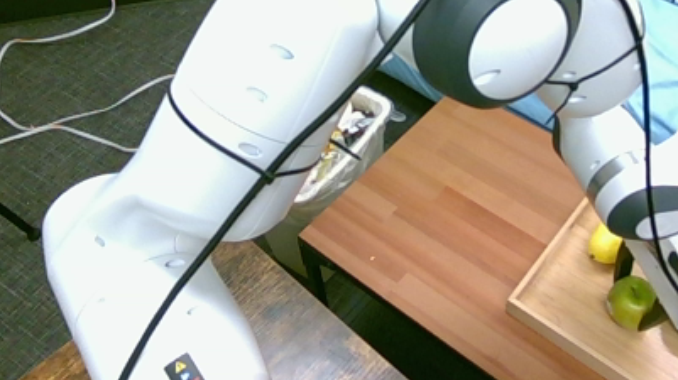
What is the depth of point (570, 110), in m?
0.559
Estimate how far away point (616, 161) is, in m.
0.714
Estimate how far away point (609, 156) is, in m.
0.723
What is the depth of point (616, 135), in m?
0.736
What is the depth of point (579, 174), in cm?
75.5
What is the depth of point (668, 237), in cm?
71.7
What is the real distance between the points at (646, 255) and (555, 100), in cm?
41.0
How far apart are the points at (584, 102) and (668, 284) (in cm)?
39.4
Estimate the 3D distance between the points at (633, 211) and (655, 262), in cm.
19.6
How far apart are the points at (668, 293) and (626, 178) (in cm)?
21.6
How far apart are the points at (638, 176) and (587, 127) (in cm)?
8.7
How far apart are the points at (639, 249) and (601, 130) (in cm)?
22.6
